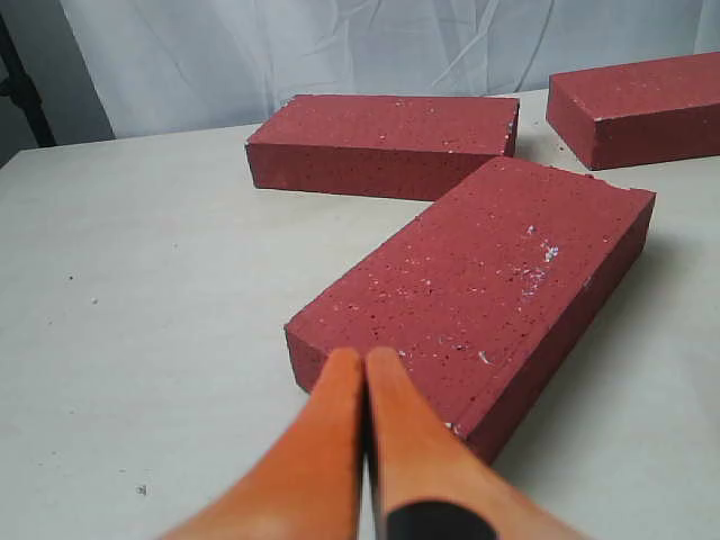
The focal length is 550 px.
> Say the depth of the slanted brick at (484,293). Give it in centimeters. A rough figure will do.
31 cm.
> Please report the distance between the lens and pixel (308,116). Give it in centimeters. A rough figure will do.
55 cm.
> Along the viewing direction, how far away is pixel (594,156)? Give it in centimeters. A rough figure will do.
49 cm.
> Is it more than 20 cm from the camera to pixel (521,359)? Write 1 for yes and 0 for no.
1
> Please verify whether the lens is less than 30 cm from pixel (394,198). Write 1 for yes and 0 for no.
0
